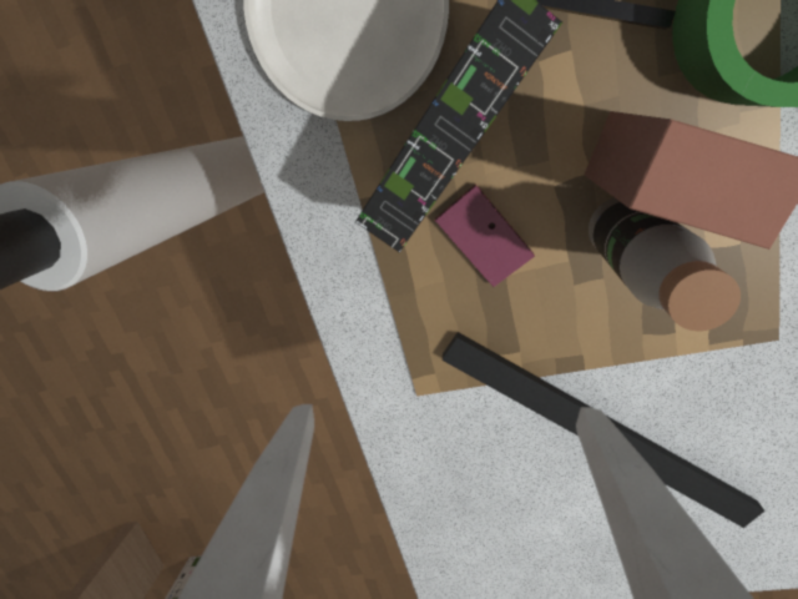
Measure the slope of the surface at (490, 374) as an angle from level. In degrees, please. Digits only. 0
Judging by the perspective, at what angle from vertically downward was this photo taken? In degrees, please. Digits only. 24
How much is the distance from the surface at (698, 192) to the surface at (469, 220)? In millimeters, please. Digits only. 149
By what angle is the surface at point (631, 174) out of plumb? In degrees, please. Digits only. 0
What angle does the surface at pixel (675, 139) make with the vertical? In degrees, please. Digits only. 90
